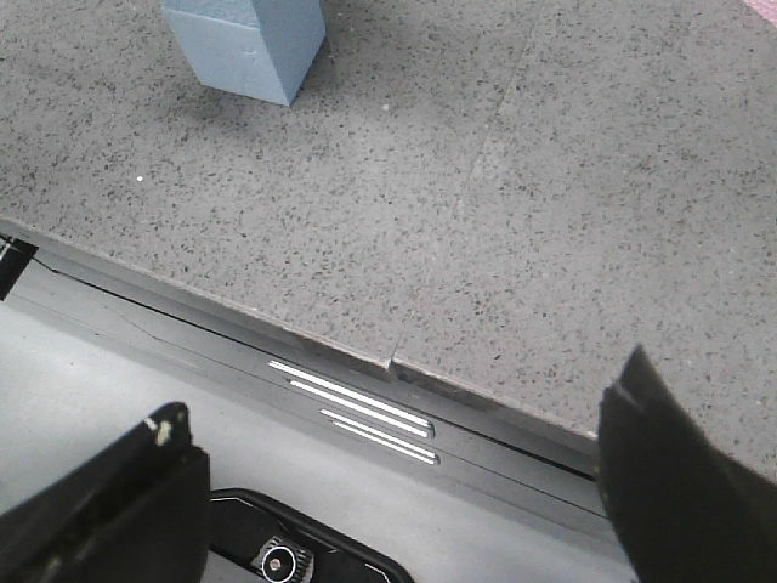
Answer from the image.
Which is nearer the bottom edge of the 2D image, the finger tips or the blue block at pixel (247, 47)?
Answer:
The finger tips
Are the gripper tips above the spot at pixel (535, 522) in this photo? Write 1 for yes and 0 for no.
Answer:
1
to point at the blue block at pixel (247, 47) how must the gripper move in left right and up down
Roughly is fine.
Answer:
Left 8cm, up 7cm
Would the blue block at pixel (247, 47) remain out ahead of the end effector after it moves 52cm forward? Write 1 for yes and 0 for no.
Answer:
0
